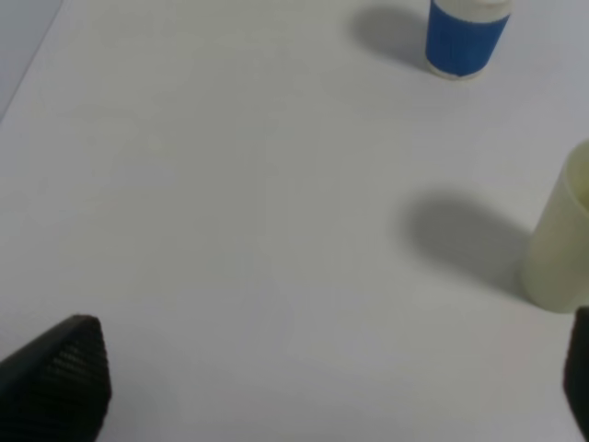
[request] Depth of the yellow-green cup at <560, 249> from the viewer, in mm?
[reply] 306 mm
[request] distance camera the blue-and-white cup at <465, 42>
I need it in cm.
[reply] 44.7 cm
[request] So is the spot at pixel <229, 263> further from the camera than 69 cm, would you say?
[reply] no
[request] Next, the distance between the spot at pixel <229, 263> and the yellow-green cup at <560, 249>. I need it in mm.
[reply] 199 mm
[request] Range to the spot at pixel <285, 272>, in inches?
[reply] 14.5 in
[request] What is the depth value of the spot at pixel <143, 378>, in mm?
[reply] 324 mm
